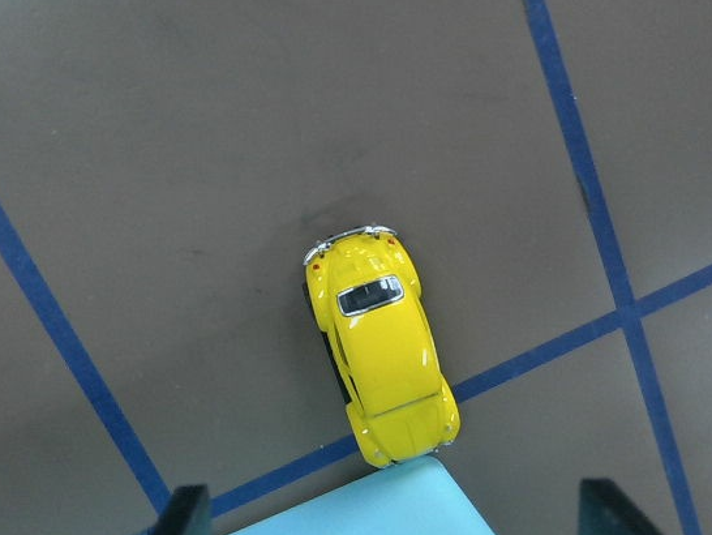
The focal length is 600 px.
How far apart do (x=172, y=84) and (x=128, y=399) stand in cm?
13.7

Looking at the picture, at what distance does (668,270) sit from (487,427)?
0.377ft

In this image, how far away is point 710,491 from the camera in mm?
323

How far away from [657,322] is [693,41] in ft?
0.43

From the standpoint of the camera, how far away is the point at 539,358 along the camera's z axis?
0.29 m

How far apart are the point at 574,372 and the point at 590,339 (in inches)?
0.70

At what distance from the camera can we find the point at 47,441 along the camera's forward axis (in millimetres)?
264

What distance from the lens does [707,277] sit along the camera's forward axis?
0.965 feet

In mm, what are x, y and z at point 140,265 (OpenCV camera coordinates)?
(-91, -1, 252)

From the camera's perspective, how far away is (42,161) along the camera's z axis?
23.8 centimetres

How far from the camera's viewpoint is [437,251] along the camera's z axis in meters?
0.27

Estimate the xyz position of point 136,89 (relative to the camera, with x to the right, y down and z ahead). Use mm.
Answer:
(-87, -70, 237)

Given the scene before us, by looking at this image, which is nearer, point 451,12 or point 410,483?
point 451,12

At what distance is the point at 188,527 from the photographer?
125 millimetres

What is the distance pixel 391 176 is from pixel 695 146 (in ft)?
0.47

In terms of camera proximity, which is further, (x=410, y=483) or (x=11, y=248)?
(x=410, y=483)

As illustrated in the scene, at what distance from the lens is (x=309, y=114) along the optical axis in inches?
9.81

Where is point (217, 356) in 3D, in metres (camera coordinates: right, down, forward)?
(-0.062, 0.040, 0.267)

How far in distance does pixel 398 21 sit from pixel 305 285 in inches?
4.53

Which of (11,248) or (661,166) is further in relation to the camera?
(661,166)

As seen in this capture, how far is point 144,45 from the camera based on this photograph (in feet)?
0.77
